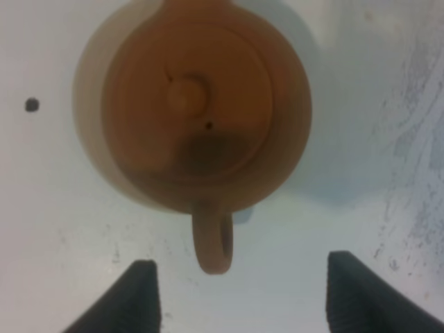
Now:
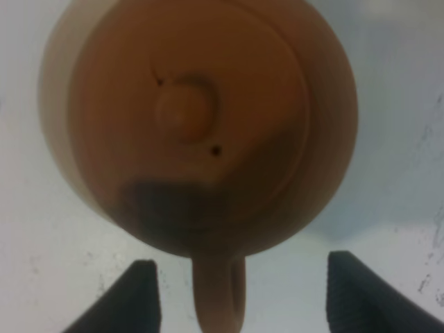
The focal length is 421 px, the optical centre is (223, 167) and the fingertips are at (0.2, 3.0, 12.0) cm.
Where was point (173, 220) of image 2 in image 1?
[178, 179]
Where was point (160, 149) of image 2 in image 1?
[170, 125]
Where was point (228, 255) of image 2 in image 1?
[219, 208]
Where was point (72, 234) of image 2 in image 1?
[94, 210]
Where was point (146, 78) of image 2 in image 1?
[160, 77]
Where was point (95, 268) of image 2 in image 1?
[112, 238]
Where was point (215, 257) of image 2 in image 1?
[209, 209]
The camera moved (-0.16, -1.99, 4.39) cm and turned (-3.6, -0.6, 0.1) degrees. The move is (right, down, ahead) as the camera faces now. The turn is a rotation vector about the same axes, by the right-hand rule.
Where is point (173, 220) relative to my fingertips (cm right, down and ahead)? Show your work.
In image 1: (178, 179)
Lens distortion: small
With the camera's turn undone = (178, 179) rotated by (3.6, 0.6, -0.1) degrees = (182, 153)
Shift in y = 153 - 220 = -67 px
Pixels from centre = 153 - 167 = -14 px
Depth = (focal length × move down - pixels from centre × move ahead) / shift = (421 × (-1.99) - (-14) × 4.39) / (-67) = (-837.79 - (-61.46)) / (-67) = -776.33 / (-67) = 11.6 cm
Right of the camera = (x - centre x) × depth / focal length = (173 - 223) × 11.6 / 421 = -1.4 cm
Down from the camera = (y - centre y) × depth / focal length = (220 - 167) × 11.6 / 421 = 1.5 cm
Offset = (right, down, depth) - fingertips = (-1.4, 1.5, 11.6) - (0.2, 3.0, 12.0) = (-1.6, -1.5, -0.4) cm
If I closed now, would that point be between the fingertips? maybe
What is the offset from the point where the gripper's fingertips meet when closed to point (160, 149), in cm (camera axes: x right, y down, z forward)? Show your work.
In image 1: (170, 125)
Lens distortion: small
With the camera's turn undone = (170, 125) rotated by (3.6, 0.6, -0.1) degrees = (174, 98)
Shift in y = 98 - 149 = -51 px
Pixels from centre = 98 - 167 = -69 px
Depth = (focal length × move down - pixels from centre × move ahead) / shift = (421 × (-1.99) - (-69) × 4.39) / (-51) = (-837.79 - (-302.91)) / (-51) = -534.88 / (-51) = 10.5 cm
Right of the camera = (x - centre x) × depth / focal length = (160 - 223) × 10.5 / 421 = -1.6 cm
Down from the camera = (y - centre y) × depth / focal length = (149 - 167) × 10.5 / 421 = -0.4 cm
Offset = (right, down, depth) - fingertips = (-1.6, -0.4, 10.5) - (0.2, 3.0, 12.0) = (-1.8, -3.4, -1.5) cm
If I closed now, would that point be between the fingertips? no
